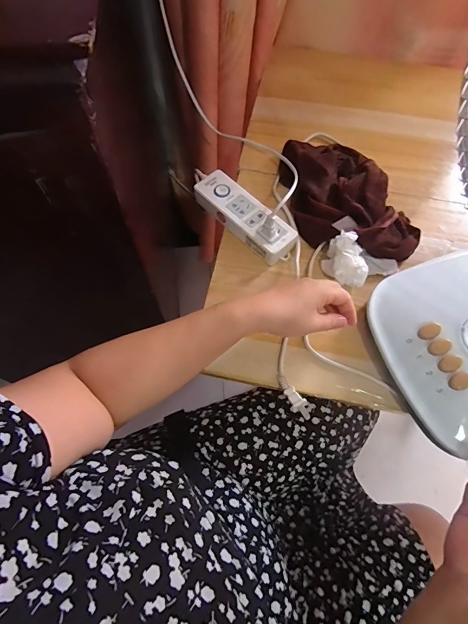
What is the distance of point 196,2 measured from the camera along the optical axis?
51.0cm

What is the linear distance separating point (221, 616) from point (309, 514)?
36.4 centimetres

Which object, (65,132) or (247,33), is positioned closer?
(65,132)

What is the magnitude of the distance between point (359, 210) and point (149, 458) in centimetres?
41.0

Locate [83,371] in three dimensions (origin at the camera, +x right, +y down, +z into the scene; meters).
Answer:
(-0.146, 0.057, 0.343)

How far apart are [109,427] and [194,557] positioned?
0.510 feet

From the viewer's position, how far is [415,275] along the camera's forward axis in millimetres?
452

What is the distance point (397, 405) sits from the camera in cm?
43.4

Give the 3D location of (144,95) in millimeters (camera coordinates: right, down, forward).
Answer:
(-203, -490, 800)

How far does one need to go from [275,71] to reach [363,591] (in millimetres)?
849

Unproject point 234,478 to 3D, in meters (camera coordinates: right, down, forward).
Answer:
(0.001, 0.215, 0.455)

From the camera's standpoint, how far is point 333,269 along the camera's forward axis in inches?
18.93

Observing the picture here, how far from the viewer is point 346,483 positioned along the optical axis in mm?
623

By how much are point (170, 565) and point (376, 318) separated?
1.124 ft

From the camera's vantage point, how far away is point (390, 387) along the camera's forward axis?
0.445 metres

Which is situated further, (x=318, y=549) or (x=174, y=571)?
(x=318, y=549)

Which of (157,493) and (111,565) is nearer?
(111,565)

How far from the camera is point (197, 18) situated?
1.735ft

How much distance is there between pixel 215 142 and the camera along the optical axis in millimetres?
711

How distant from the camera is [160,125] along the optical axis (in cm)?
87.7

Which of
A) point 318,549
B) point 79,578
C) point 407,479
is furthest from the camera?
point 407,479

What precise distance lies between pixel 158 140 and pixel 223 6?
1.406 feet

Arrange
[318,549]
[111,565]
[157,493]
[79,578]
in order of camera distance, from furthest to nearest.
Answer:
[318,549] → [157,493] → [111,565] → [79,578]
